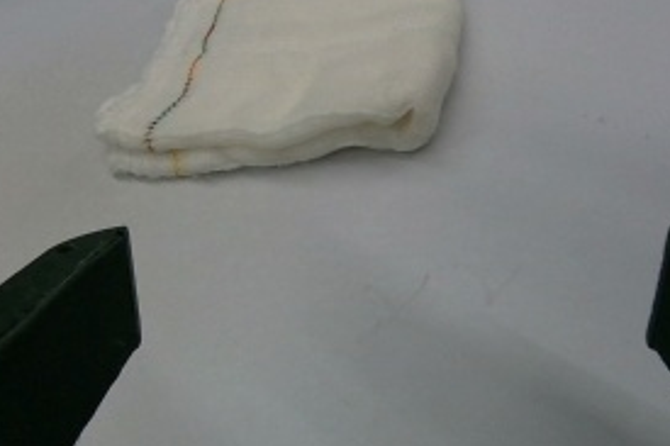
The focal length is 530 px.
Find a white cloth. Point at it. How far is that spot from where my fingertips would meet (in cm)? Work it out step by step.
Where the fingertips would meet: pixel (384, 238), depth ≈ 11.2 cm
White cloth: pixel (303, 67), depth ≈ 20.1 cm
Forward = object depth - fingertip depth = 20.1 - 11.2 = 8.9 cm
Right of the fingertips ≈ -2.4 cm
Down from the fingertips ≈ -6.0 cm
Straight-line distance = √(forward² + right² + down²) = √(8.9² + (-2.4)² + (-6.0)²) = 11.0 cm
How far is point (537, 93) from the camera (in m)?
0.186
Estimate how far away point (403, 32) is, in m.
0.200
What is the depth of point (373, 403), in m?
0.133
